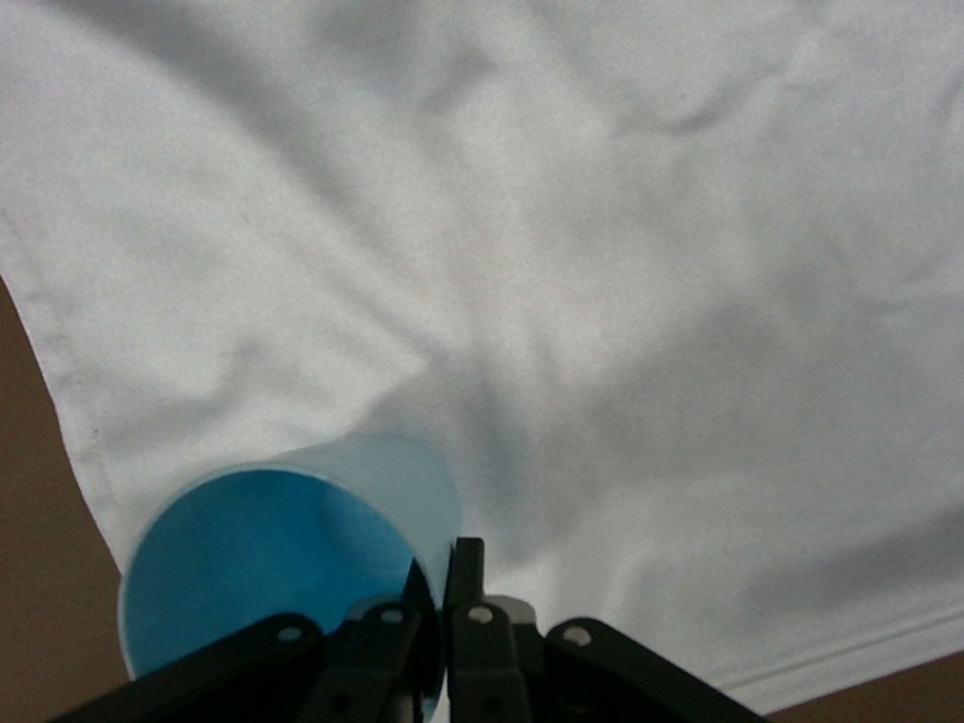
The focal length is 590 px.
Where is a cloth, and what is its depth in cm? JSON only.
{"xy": [624, 252], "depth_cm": 20.7}
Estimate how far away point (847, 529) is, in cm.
20.8
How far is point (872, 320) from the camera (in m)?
0.207
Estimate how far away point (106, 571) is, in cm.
21.6
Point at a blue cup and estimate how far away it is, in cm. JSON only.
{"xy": [312, 530], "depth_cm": 19.9}
